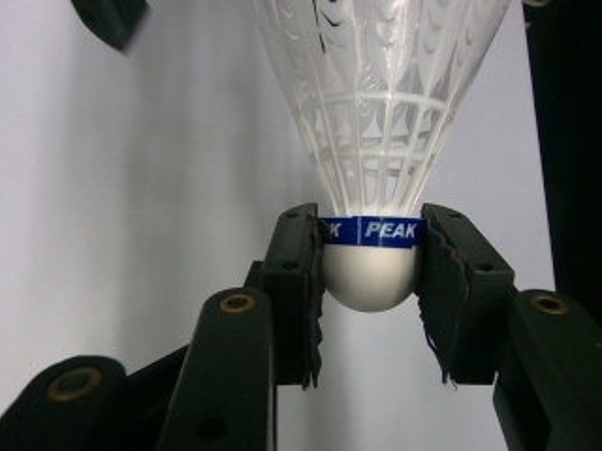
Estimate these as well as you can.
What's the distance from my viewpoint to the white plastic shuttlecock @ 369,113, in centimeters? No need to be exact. 8 centimeters
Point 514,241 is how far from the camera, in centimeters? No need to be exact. 18 centimeters
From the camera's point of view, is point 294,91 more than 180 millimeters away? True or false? False
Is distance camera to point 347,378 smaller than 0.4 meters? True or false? True
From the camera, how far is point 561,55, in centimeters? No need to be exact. 20 centimeters
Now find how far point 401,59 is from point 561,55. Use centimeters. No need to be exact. 18 centimeters
